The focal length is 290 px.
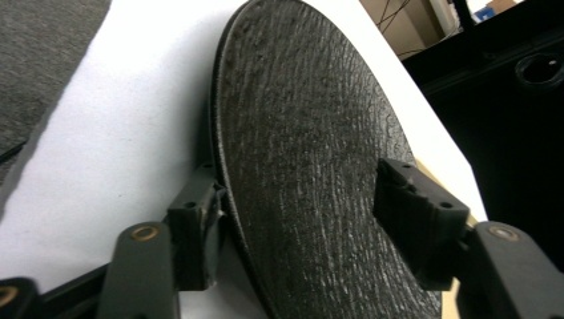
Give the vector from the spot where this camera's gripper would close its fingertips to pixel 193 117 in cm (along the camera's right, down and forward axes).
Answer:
(-4.8, -2.6, 1.0)

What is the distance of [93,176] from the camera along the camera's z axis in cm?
8.6

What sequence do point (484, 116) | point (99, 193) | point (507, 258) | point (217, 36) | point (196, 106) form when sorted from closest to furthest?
point (507, 258) → point (99, 193) → point (196, 106) → point (217, 36) → point (484, 116)

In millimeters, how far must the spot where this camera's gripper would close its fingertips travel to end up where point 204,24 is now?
98

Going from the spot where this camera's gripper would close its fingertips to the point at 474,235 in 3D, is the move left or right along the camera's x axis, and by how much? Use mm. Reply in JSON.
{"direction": "right", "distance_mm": 33}

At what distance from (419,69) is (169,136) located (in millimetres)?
1481

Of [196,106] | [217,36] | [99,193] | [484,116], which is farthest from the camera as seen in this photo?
[484,116]

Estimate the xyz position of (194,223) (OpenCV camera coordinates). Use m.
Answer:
(-0.020, 0.015, 0.066)

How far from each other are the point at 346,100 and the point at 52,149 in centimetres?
17.2

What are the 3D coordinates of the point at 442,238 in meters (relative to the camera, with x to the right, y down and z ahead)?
(0.039, 0.019, 0.070)

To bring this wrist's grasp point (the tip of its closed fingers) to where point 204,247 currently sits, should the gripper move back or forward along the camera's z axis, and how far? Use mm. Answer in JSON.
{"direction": "back", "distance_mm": 45}

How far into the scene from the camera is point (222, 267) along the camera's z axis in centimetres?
9.4

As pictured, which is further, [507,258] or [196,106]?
[196,106]

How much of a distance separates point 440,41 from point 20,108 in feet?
4.891

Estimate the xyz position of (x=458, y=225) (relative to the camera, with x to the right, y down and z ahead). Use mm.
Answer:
(42, 16, 69)

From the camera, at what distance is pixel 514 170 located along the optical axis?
1.162 m

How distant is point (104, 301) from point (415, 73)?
154.1cm

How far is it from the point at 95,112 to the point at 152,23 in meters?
0.052

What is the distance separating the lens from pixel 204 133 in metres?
0.126

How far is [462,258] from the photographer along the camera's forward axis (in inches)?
2.66

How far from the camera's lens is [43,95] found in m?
0.681

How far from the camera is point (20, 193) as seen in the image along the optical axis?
0.072 m

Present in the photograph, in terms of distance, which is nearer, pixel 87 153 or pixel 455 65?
pixel 87 153

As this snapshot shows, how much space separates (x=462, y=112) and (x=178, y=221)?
1.484 metres

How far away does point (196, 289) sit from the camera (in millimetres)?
71

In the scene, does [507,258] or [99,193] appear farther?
[99,193]

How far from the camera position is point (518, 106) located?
117.0 centimetres
